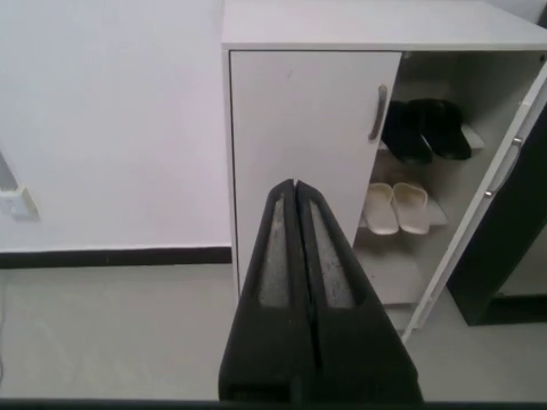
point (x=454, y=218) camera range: 88.3 cm.
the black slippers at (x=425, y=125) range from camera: 78.0 cm.
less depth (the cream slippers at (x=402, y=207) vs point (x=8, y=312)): The cream slippers at (x=402, y=207).
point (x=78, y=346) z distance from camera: 101.2 cm.
